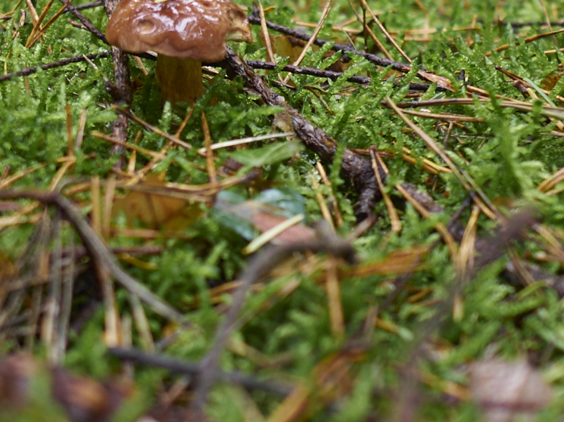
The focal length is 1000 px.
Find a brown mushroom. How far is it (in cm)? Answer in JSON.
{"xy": [178, 32], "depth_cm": 30.6}
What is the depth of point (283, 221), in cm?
30.6
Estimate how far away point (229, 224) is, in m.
0.30
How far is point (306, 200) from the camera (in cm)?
31.8
